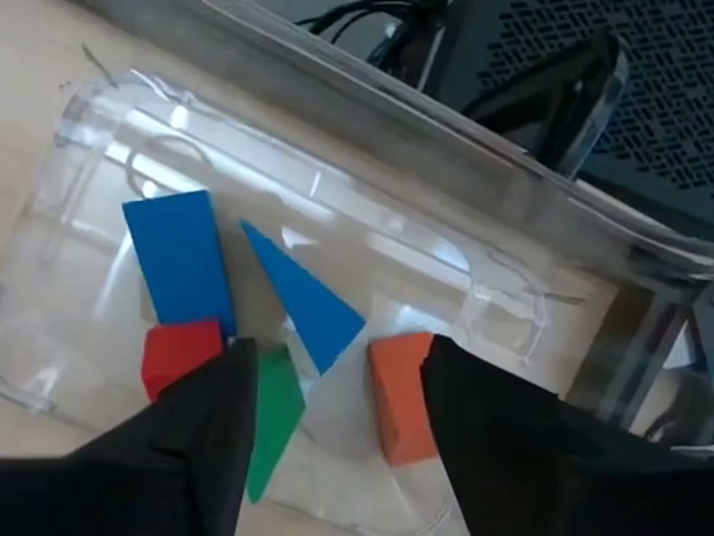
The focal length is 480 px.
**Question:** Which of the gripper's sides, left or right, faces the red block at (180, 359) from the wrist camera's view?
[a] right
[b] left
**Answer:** b

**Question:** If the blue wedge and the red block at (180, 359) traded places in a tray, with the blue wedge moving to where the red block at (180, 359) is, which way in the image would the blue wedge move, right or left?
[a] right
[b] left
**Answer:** b

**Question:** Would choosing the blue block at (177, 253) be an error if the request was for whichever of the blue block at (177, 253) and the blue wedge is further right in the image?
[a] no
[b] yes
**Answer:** b

